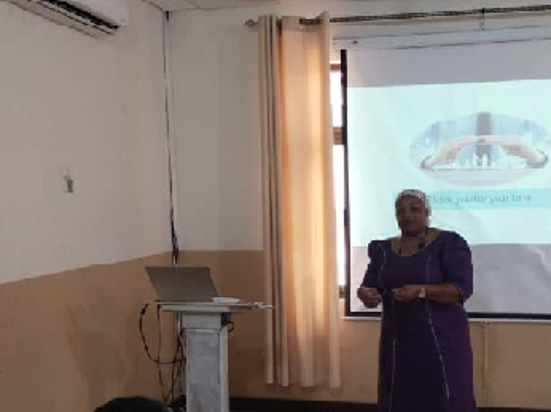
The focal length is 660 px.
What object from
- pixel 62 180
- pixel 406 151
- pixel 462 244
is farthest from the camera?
pixel 406 151

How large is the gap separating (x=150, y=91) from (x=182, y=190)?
69cm

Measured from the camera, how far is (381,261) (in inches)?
119

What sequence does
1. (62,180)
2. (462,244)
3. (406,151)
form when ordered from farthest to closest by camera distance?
(406,151) > (62,180) > (462,244)

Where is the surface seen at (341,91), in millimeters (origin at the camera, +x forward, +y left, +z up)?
(4362, -438, 746)

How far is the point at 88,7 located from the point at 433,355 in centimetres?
242

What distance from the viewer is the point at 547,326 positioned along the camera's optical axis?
3994mm

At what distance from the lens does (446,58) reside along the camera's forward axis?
416cm

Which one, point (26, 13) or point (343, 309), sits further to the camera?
point (343, 309)

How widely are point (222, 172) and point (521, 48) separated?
83.5 inches

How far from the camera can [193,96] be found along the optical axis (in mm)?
4686

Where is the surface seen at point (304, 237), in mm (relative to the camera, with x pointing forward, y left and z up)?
(4283, -194, -208)

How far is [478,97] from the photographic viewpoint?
4121 mm

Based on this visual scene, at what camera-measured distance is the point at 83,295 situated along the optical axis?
362 centimetres

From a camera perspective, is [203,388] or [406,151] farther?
[406,151]

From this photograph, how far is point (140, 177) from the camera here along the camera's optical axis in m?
4.31

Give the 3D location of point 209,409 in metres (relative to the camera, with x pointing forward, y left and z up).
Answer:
(3.06, 0.31, -0.95)

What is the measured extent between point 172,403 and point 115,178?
5.24 ft

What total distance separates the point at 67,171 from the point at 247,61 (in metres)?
1.57

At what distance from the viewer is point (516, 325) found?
4.05 metres

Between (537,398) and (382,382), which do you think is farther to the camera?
(537,398)

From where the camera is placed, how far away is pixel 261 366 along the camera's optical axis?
4595 mm

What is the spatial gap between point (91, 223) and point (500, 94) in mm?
2567
